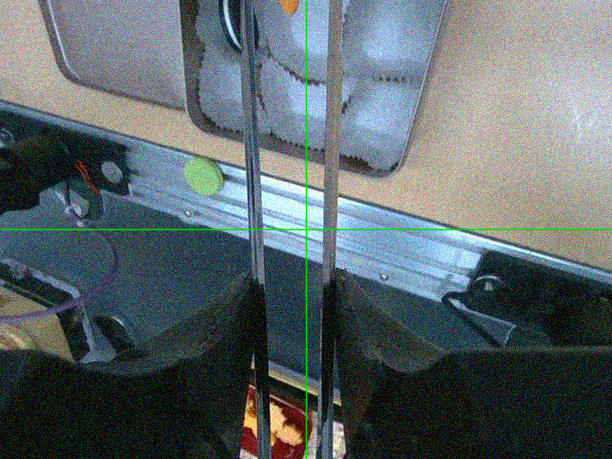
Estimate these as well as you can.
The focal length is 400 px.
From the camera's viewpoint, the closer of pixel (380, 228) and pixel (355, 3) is pixel (355, 3).
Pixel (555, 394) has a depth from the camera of 1.2 inches.
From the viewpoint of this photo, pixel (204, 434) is 2.6 inches away.
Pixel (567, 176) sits 11.6 inches from the camera.
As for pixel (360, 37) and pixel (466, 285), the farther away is pixel (466, 285).
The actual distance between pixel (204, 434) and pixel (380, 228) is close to 13.1 inches.
